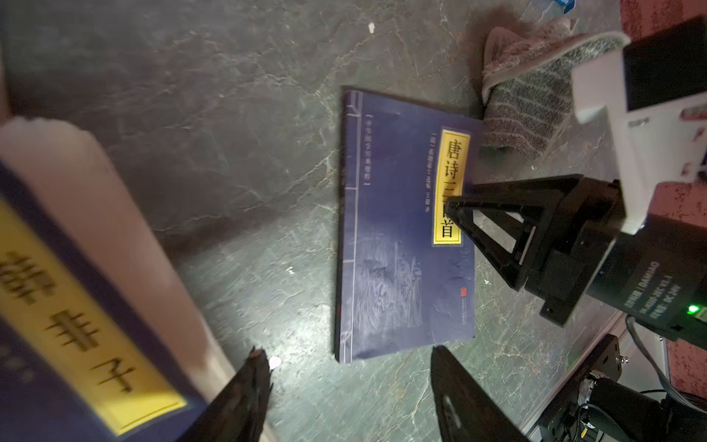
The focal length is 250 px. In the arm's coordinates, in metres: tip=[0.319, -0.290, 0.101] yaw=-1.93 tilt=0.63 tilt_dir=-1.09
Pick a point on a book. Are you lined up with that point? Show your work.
Book: at (411, 146)
Where the gripper would land if lowered vertically: (296, 295)
Offset right in the image ≈ 0.092 m
Offset up in the image ≈ 0.104 m
Image right, in the arm's axes = (cos(yaw), sin(yaw)) = (cos(-1.93), sin(-1.93)) = (-0.352, -0.936)
Image up, in the arm's axes = (-sin(yaw), cos(yaw)) = (0.936, -0.352)
Move = offset right × image right + offset up × image up = 0.092 × (-0.352, -0.936) + 0.104 × (0.936, -0.352) = (0.065, -0.123) m
Goal = tip + move = (0.319, -0.290) + (0.065, -0.123) = (0.384, -0.413) m
Distance to move = √(0.065² + (-0.123)²) = 0.139 m
Lined up (within 0.02 m)? 0.139 ≥ 0.02, so no
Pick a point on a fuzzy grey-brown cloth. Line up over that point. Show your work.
Fuzzy grey-brown cloth: at (528, 65)
Where the gripper would land if lowered vertically: (296, 295)
Offset right in the image ≈ 0.185 m
Offset up in the image ≈ 0.169 m
Image right, in the arm's axes = (cos(yaw), sin(yaw)) = (cos(-1.93), sin(-1.93)) = (-0.352, -0.936)
Image up, in the arm's axes = (-sin(yaw), cos(yaw)) = (0.936, -0.352)
Move = offset right × image right + offset up × image up = 0.185 × (-0.352, -0.936) + 0.169 × (0.936, -0.352) = (0.093, -0.233) m
Goal = tip + move = (0.319, -0.290) + (0.093, -0.233) = (0.412, -0.523) m
Distance to move = √(0.093² + (-0.233)²) = 0.251 m
Already lined up (within 0.02 m)? 0.251 ≥ 0.02, so no
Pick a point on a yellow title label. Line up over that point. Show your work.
Yellow title label: at (455, 140)
Where the gripper would land if lowered vertically: (296, 295)
Offset right in the image ≈ 0.142 m
Offset up in the image ≈ 0.114 m
Image right, in the arm's axes = (cos(yaw), sin(yaw)) = (cos(-1.93), sin(-1.93)) = (-0.352, -0.936)
Image up, in the arm's axes = (-sin(yaw), cos(yaw)) = (0.936, -0.352)
Move = offset right × image right + offset up × image up = 0.142 × (-0.352, -0.936) + 0.114 × (0.936, -0.352) = (0.057, -0.173) m
Goal = tip + move = (0.319, -0.290) + (0.057, -0.173) = (0.376, -0.463) m
Distance to move = √(0.057² + (-0.173)²) = 0.182 m
Already lined up (within 0.02 m)? 0.182 ≥ 0.02, so no
